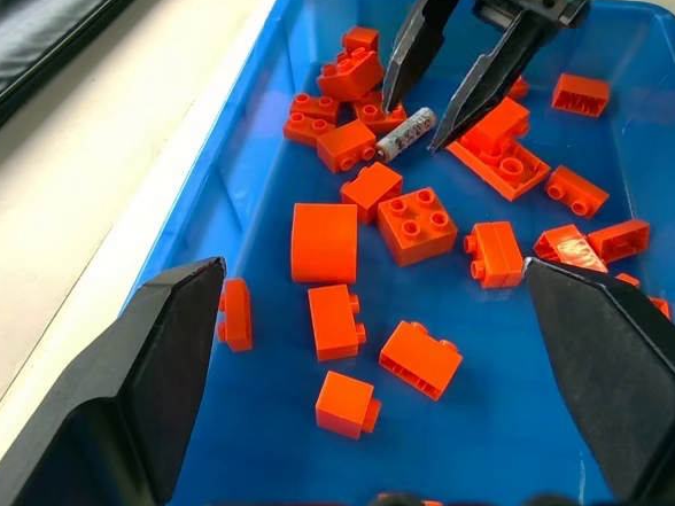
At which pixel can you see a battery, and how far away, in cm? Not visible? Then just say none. (405, 135), 25.2 centimetres
